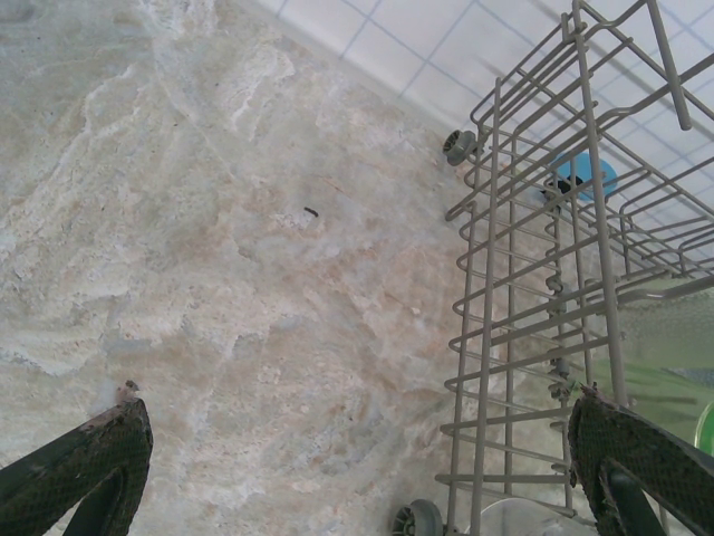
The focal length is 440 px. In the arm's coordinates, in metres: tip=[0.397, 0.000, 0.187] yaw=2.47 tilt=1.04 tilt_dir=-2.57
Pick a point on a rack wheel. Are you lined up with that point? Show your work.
Rack wheel: pixel (415, 519)
Spot straight below the gripper: (200, 464)
Offset right in the picture ≈ 0.121 m
Offset up in the picture ≈ -0.028 m
Picture right, in the arm's axes = (cos(yaw), sin(yaw)) = (cos(2.47), sin(2.47)) = (-0.783, 0.622)
Picture up, in the arm's axes = (-sin(yaw), cos(yaw)) = (-0.622, -0.783)
Move = offset right × picture right + offset up × picture up = 0.121 × (-0.783, 0.622) + (-0.028) × (-0.622, -0.783) = (-0.077, 0.097) m
Goal = tip + move = (0.397, 0.000) + (-0.077, 0.097) = (0.320, 0.097) m
Distance to move = √((-0.077)² + 0.097²) = 0.124 m
Lined up (within 0.02 m)? 0.124 ≥ 0.02, so no
